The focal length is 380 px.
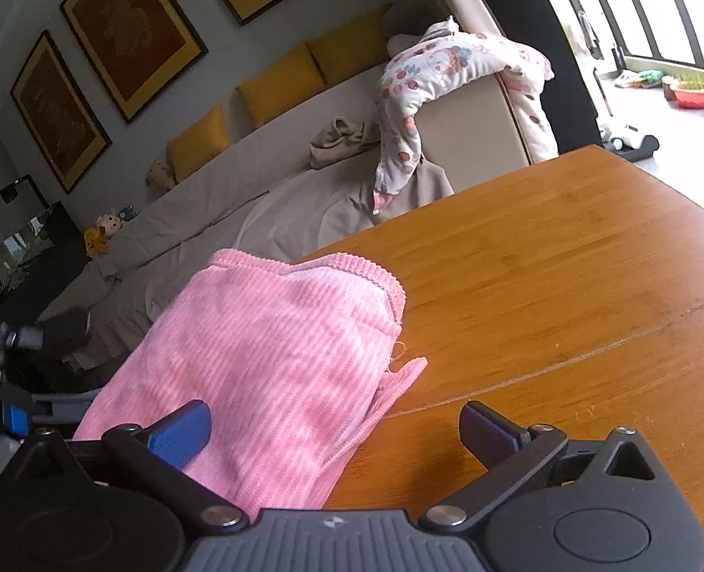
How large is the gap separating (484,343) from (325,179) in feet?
3.420

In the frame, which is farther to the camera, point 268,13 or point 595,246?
point 268,13

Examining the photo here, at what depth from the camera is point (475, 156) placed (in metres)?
0.798

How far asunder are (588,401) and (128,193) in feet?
8.289

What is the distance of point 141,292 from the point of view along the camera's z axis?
139.7 cm

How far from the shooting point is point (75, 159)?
78.24 inches

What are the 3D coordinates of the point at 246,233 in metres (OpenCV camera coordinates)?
(-0.321, -0.163, 1.139)

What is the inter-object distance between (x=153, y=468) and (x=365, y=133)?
1.365 meters

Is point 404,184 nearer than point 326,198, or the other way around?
point 404,184

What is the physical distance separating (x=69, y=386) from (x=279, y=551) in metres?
2.499

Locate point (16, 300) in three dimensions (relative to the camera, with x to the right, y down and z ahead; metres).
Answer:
(-2.148, 0.042, 1.757)

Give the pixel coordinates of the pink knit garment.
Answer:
[267,355]

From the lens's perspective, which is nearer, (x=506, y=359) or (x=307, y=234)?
(x=506, y=359)

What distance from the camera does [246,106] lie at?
1632 mm

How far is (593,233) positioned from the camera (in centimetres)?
22.3

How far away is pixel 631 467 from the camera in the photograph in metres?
0.067

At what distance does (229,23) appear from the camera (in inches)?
56.66

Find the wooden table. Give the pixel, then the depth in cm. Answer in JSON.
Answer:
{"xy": [585, 283], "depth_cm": 19.1}

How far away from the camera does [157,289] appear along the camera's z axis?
1333 mm
